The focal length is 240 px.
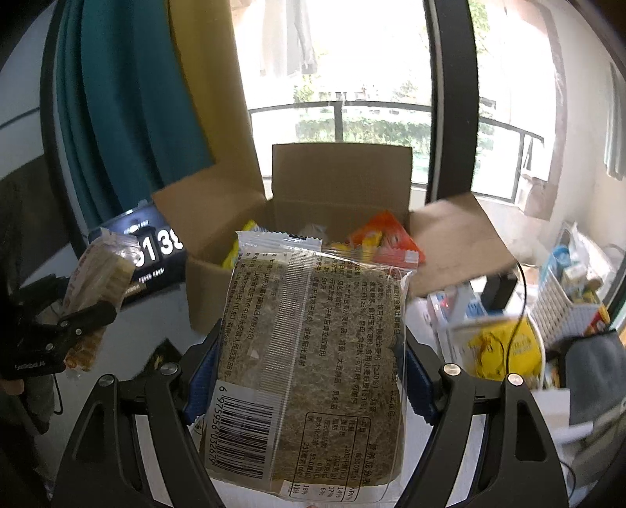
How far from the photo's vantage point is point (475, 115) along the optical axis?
26.1cm

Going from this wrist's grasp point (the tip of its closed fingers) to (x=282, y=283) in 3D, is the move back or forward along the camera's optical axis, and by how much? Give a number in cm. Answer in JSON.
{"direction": "back", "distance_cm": 2.8}

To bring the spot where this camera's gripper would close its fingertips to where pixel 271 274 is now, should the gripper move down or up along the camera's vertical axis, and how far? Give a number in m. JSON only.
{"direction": "up", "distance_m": 0.028}

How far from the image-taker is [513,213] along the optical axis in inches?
55.96

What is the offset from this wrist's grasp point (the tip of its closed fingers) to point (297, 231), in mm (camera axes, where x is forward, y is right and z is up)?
(354, -25, 86)

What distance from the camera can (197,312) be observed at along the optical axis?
29.6 centimetres

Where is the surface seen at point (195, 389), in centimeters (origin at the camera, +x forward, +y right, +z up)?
(6.7, -3.9, -4.6)

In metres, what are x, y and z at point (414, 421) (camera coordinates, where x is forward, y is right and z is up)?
(0.212, 0.122, -0.192)

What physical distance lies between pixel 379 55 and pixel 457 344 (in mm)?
1853

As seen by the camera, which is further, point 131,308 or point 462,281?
point 131,308

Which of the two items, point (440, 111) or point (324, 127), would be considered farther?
point (324, 127)

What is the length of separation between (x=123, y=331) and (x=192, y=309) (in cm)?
19.6

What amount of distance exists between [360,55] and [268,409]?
1950 mm

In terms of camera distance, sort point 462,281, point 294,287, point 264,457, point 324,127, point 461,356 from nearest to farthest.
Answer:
1. point 264,457
2. point 294,287
3. point 462,281
4. point 461,356
5. point 324,127

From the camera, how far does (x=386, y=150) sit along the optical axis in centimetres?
36.6

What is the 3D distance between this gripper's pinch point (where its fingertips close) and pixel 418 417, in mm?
217

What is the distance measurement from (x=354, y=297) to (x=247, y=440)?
72mm

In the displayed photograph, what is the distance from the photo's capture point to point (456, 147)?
0.30m

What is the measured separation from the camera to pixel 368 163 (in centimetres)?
38.4

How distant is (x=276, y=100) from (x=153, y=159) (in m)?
1.61

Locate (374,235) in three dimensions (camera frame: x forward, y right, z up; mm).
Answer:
(335, 93, 30)

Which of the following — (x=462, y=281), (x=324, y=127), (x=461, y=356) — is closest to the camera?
(x=462, y=281)

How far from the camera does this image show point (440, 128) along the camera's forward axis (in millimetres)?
306

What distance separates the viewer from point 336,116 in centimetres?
155.9

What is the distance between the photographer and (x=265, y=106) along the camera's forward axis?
1.66 meters

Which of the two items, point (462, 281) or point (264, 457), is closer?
point (264, 457)

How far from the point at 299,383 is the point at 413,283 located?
18.4cm
